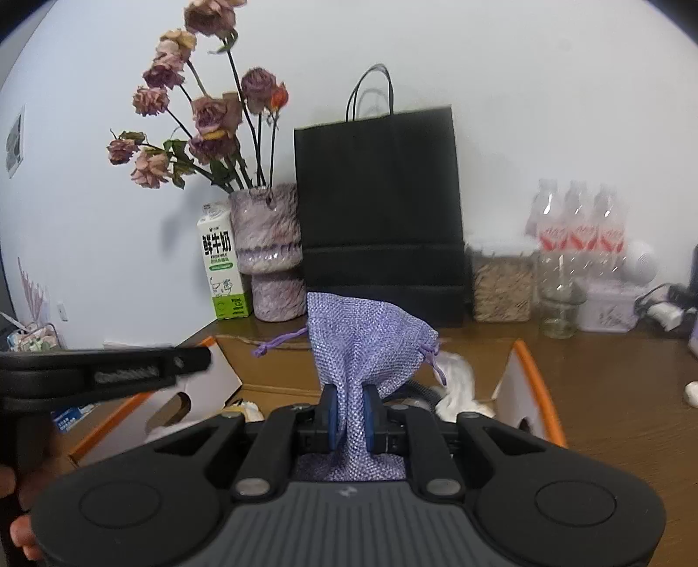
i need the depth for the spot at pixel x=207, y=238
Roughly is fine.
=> 0.57 meters.
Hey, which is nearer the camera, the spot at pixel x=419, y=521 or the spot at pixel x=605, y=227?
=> The spot at pixel x=419, y=521.
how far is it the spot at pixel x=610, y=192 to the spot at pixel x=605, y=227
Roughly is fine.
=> 0.07 meters.
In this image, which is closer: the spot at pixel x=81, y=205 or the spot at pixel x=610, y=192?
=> The spot at pixel x=610, y=192.
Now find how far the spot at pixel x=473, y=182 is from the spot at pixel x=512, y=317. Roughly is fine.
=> 0.24 meters.
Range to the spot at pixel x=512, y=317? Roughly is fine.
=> 0.46 meters.
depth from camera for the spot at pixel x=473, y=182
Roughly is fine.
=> 0.49 meters.
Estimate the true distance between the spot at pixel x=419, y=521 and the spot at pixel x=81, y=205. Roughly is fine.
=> 1.28 meters.
